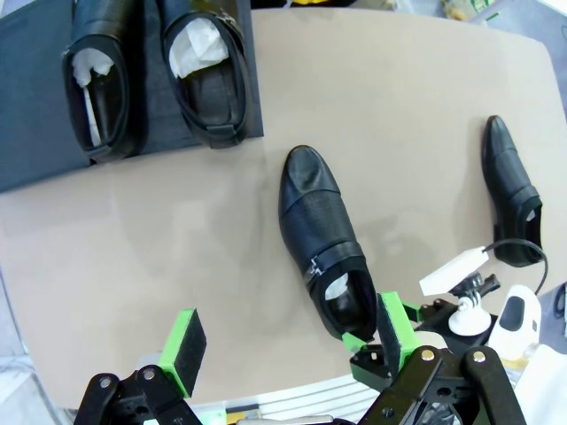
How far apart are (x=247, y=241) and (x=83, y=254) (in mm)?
249

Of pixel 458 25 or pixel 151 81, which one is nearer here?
pixel 151 81

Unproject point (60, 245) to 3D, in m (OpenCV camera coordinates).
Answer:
(-0.340, 0.043, 0.399)

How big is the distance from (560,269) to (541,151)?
0.960ft

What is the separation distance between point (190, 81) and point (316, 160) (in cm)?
19.9

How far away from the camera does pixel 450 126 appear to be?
48.7cm

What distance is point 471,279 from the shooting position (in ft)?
0.794

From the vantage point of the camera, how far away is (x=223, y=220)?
17.28 inches

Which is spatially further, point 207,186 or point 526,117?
point 526,117

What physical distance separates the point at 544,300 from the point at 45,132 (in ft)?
8.411

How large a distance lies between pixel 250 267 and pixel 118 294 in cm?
20.3

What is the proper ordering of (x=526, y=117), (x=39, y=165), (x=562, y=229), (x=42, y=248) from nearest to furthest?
(x=39, y=165), (x=42, y=248), (x=526, y=117), (x=562, y=229)

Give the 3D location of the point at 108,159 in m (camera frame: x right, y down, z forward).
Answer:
(-0.186, -0.060, 0.297)

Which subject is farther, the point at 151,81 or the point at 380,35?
the point at 380,35

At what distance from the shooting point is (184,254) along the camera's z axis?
433 mm

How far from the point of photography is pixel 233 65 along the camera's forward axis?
27.3 cm

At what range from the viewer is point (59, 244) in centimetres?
39.9

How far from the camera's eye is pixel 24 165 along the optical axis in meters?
0.323

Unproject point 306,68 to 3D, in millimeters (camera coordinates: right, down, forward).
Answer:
(29, -220, 441)

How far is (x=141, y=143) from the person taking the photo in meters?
0.346

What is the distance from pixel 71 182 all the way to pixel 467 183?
639 mm

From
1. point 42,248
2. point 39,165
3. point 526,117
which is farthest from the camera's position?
point 526,117

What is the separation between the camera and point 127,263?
420 mm
